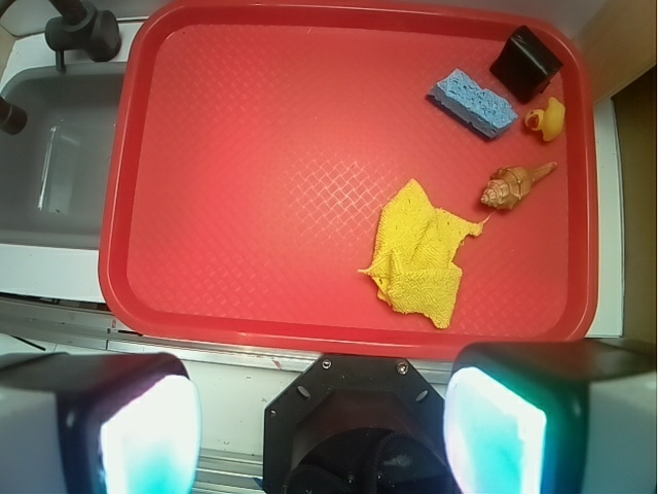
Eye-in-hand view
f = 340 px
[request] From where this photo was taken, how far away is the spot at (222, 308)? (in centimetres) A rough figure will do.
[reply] 29 centimetres
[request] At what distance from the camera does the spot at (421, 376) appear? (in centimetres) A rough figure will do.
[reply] 26 centimetres
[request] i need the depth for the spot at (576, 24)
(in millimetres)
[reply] 282 millimetres
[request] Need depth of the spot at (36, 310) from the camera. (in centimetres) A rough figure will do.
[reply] 30 centimetres
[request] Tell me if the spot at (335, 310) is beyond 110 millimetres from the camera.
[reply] Yes
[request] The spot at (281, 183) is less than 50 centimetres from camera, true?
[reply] Yes
